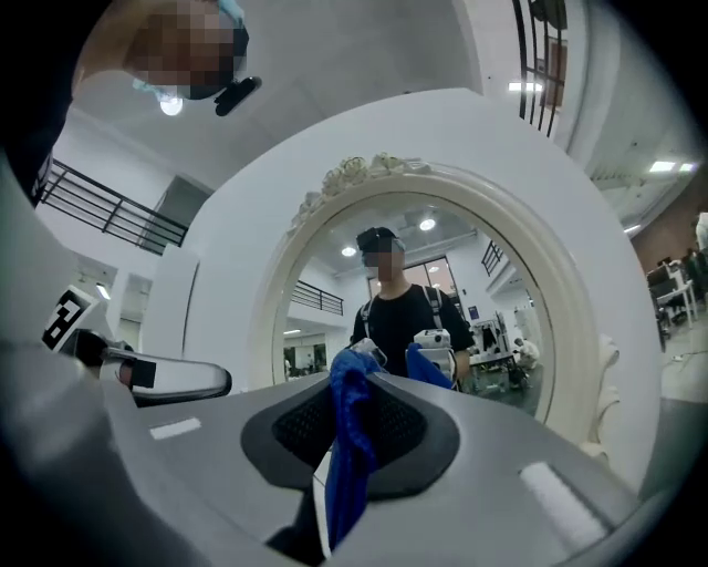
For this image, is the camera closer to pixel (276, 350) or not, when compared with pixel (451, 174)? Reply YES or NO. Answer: NO.
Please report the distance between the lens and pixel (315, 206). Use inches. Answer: 12.5 inches.
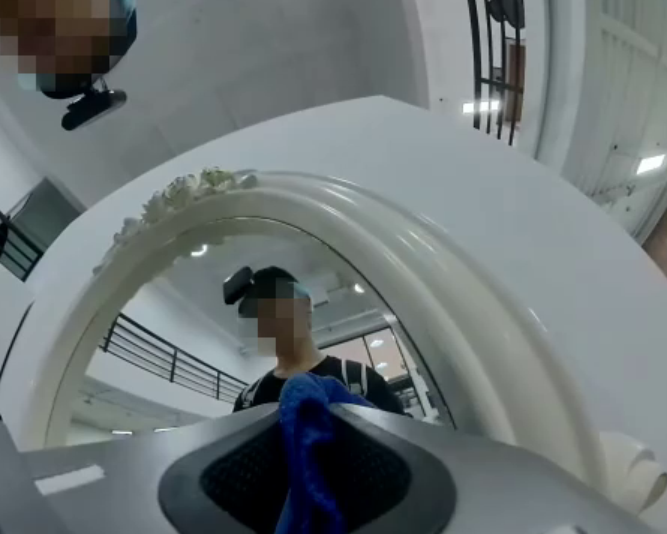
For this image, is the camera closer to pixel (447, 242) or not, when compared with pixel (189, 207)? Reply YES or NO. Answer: YES.
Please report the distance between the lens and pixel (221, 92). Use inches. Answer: 108.1 inches.
